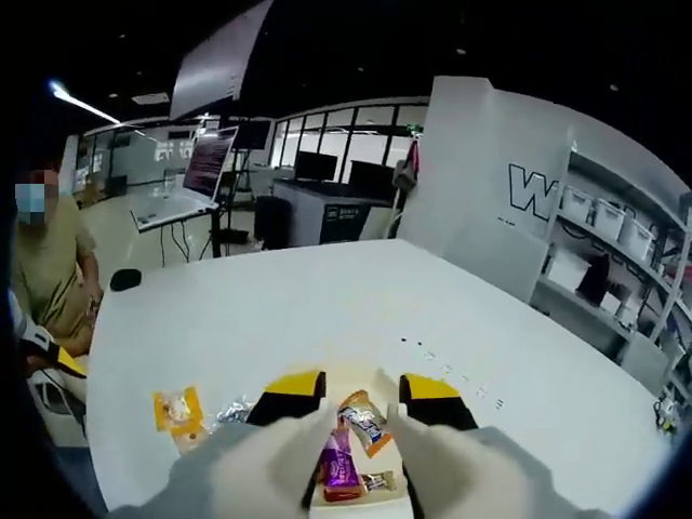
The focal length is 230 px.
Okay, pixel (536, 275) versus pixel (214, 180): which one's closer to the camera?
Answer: pixel (214, 180)
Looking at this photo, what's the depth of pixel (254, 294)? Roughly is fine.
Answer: 458 mm
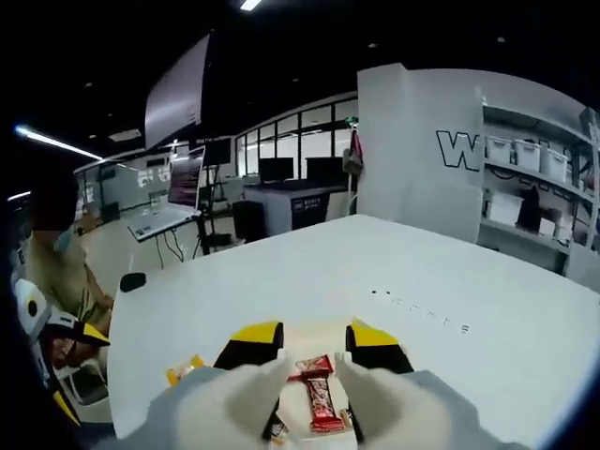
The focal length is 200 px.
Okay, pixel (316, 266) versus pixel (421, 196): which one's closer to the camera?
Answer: pixel (316, 266)
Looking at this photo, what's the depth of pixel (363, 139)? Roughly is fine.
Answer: 2398 mm
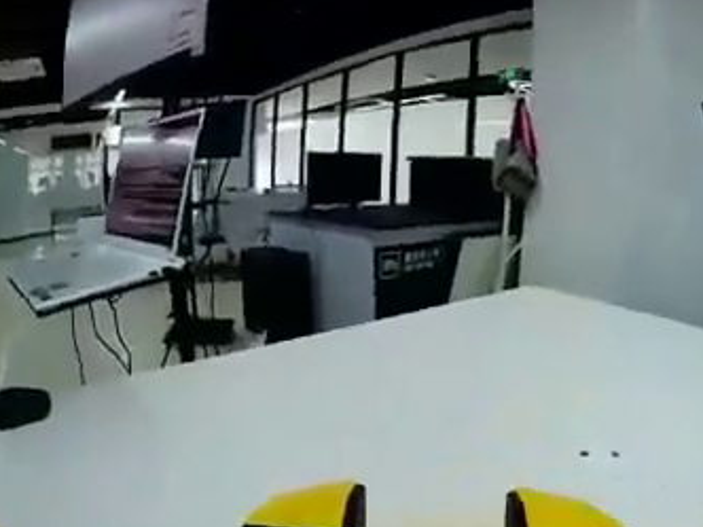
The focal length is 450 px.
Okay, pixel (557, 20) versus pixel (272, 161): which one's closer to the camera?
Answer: pixel (557, 20)
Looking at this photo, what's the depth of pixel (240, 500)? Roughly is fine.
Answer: 343 mm
